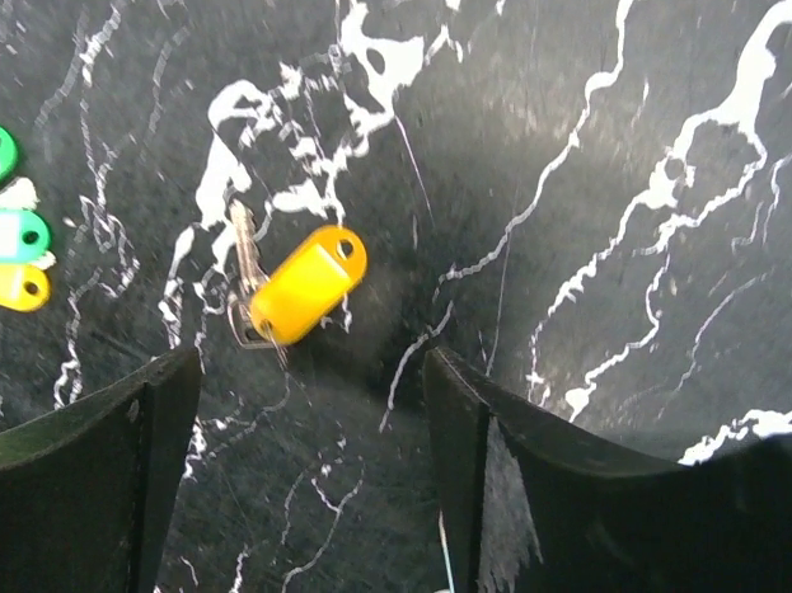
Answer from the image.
Is the silver key @ column 252, row 278 positioned more than 1.3cm off the gripper's forward line of sight? (yes/no)
yes
Is the yellow key @ column 315, row 276 beyond a 8cm straight-line reach from the fingertips of the gripper? (yes/no)
no
